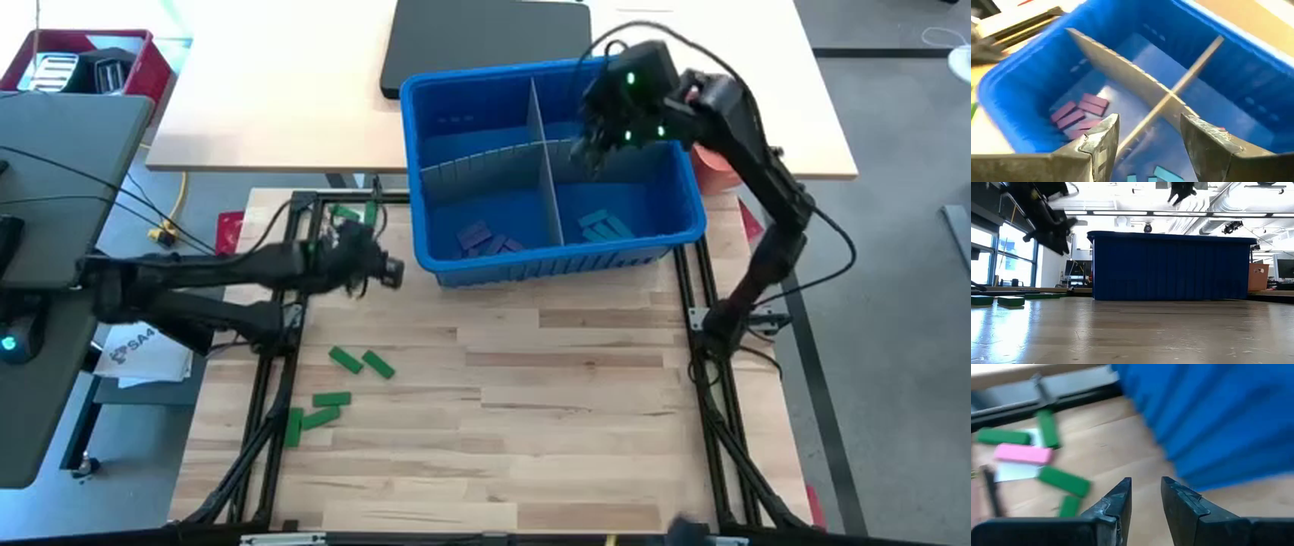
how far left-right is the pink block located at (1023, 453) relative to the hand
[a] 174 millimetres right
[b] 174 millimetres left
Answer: b
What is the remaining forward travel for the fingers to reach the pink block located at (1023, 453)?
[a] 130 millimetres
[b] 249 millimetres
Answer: a
